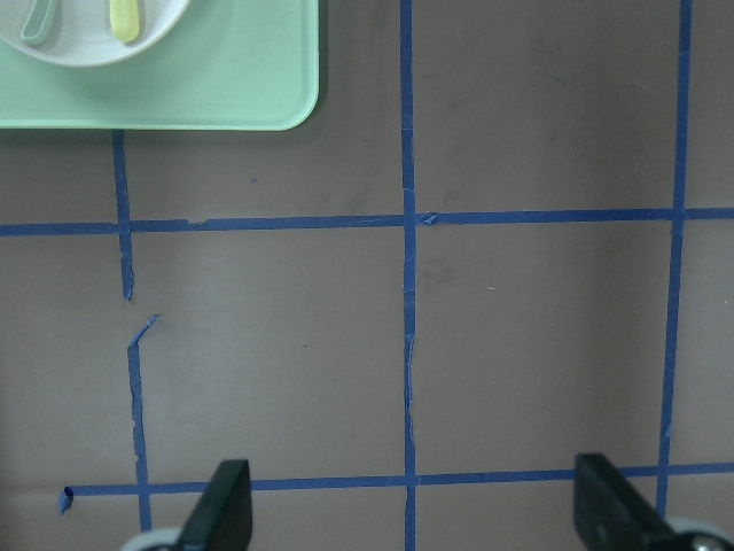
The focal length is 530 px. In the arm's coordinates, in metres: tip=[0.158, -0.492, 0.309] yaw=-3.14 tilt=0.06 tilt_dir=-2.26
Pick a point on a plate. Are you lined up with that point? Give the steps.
Plate: at (80, 39)
Where the gripper would land: (373, 321)
Error right in the image ≈ -0.235 m
Error up in the image ≈ 0.238 m
Image right, in the arm's axes = (cos(yaw), sin(yaw)) = (cos(-3.14), sin(-3.14)) = (-1.000, -0.002)
Image up, in the arm's axes = (-sin(yaw), cos(yaw)) = (0.002, -1.000)
Move = error right * image right + error up * image up = -0.235 * (-1.000, -0.002) + 0.238 * (0.002, -1.000) = (0.235, -0.238) m
Target = tip + move = (0.158, -0.492) + (0.235, -0.238) = (0.393, -0.730) m
Length of the move = sqrt(0.235^2 + (-0.238)^2) = 0.334 m
Lined up (within 0.02 m)? 0.334 >= 0.02, so no
